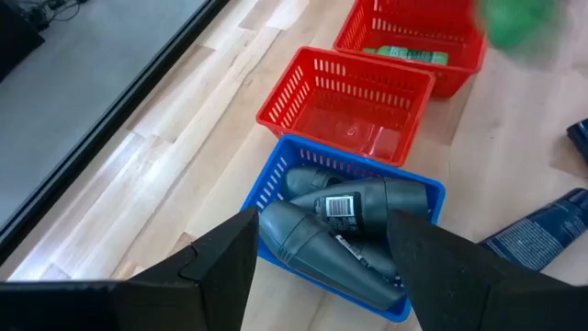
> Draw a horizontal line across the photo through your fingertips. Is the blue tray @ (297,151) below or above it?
Above
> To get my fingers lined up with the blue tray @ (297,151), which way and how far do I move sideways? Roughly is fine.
Left 10 mm
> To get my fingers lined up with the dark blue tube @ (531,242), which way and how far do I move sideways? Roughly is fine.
Right 192 mm
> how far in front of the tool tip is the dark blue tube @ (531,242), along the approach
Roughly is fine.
Around 121 mm
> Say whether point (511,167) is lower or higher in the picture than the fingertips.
Higher
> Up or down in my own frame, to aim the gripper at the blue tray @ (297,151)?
Down
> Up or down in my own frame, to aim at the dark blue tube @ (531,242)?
Down
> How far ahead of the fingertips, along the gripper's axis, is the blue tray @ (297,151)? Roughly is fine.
Around 188 mm
